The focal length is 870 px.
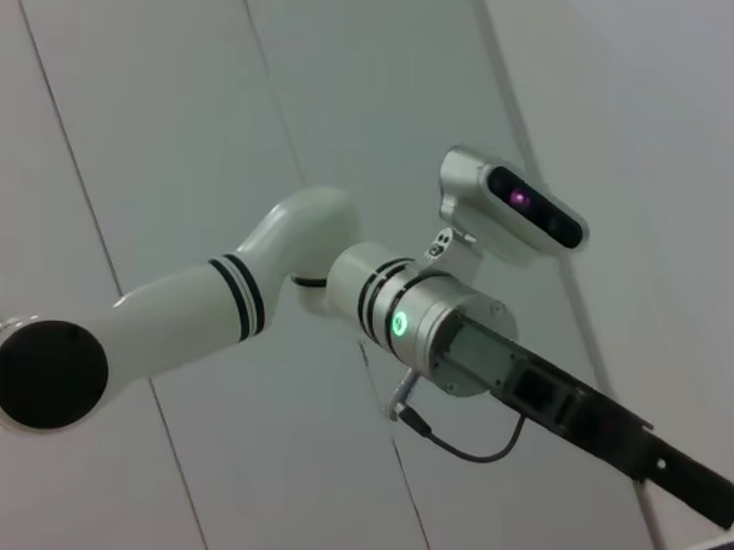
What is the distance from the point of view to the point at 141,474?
1417 mm

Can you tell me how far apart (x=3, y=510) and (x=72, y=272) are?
1.303 ft

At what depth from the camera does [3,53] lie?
1.454 meters

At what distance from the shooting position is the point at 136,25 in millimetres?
1462

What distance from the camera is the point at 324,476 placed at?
1416 mm

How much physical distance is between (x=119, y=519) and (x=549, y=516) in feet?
2.240

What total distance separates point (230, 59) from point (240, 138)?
0.134 metres

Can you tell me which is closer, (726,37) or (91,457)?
(726,37)

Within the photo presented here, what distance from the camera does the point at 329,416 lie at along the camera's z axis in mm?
1413

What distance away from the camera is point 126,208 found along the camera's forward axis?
1.450m

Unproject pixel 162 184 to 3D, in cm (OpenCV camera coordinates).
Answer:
(-34.2, -15.3, 145.4)

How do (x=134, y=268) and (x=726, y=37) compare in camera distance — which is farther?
(x=134, y=268)

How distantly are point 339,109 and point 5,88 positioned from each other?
553 mm

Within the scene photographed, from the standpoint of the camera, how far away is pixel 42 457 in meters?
1.427

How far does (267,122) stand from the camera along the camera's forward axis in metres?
1.459

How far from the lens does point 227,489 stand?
4.644 feet

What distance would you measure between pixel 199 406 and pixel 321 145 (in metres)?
0.476

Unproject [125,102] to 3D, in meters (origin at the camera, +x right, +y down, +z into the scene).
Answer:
(-0.404, -0.290, 1.458)

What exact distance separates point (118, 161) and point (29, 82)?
7.70 inches

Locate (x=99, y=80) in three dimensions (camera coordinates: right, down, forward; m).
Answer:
(-0.447, -0.326, 1.459)

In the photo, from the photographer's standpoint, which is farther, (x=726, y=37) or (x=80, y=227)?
(x=80, y=227)
